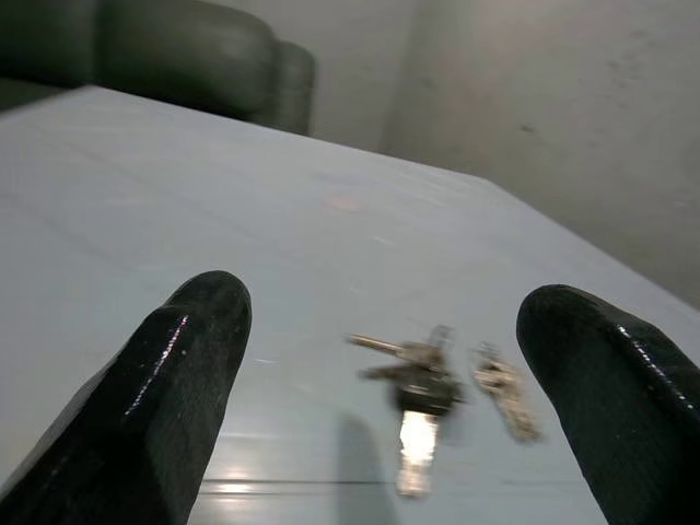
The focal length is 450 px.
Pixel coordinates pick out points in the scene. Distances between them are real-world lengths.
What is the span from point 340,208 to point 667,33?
74.5cm

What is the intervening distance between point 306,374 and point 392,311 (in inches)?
3.91

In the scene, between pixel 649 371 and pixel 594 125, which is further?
pixel 594 125

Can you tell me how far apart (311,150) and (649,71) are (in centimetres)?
64.3

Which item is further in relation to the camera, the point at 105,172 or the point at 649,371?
the point at 105,172

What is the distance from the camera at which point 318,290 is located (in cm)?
31.8

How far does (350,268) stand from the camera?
1.199ft

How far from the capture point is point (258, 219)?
0.412 metres

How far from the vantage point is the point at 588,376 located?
0.078 m

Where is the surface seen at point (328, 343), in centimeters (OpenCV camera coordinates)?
(-1.5, 4.9, 26.0)

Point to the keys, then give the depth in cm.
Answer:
(421, 384), 23.9 cm

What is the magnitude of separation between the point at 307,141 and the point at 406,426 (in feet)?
2.204

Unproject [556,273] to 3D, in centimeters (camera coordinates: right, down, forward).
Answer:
(22.5, 1.5, 49.4)

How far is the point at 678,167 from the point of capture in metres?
0.800

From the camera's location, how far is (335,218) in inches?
18.57

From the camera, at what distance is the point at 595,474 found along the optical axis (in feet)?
0.253

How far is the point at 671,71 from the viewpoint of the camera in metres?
0.804

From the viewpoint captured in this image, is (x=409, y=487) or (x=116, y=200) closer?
(x=409, y=487)
